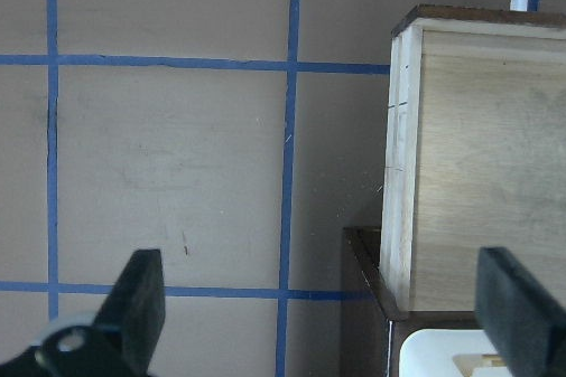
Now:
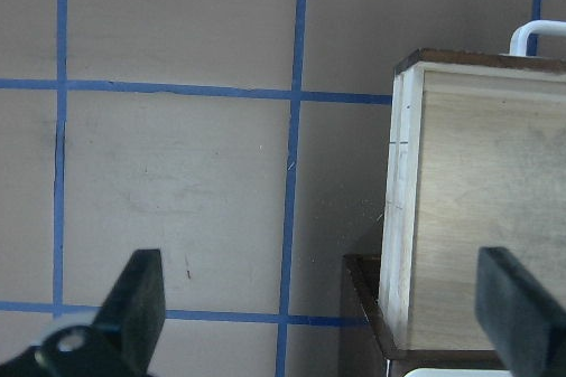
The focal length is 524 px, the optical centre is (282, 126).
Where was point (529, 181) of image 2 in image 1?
[532, 144]
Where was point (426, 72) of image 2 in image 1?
[425, 31]
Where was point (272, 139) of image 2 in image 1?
[269, 111]
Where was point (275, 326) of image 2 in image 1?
[275, 301]
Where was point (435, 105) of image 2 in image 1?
[434, 68]
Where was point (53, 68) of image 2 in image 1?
[43, 43]
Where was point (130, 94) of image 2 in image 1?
[123, 68]
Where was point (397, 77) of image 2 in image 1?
[395, 39]
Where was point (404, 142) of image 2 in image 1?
[403, 103]
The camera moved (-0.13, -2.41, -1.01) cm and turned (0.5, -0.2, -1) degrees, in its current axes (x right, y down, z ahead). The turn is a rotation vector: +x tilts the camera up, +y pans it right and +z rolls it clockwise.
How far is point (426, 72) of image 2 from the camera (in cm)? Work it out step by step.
Match in image 1: (425, 31)
Lens distortion: small
Without the rotation = (425, 31) rotated by (-0.5, 0.2, 1) degrees = (428, 38)
Disparity in y = 38 - 72 = -34 px
Pixels from centre = 38 - 126 = -88 px
Depth = (focal length · move down - pixels from centre · move ahead) / disparity = (524 · (-2.41) - (-88) · (-1.01)) / (-34) = (-1262.84 - 88.88) / (-34) = -1351.72 / (-34) = 39.8 cm
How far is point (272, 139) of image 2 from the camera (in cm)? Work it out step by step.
Match in image 1: (269, 111)
Lens distortion: small
Without the rotation = (269, 111) rotated by (-0.5, 0.2, 1) degrees = (271, 115)
Disparity in y = 115 - 139 = -24 px
Pixels from centre = 115 - 126 = -11 px
Depth = (focal length · move down - pixels from centre · move ahead) / disparity = (524 · (-2.41) - (-11) · (-1.01)) / (-24) = (-1262.84 - 11.11) / (-24) = -1273.95 / (-24) = 53.1 cm
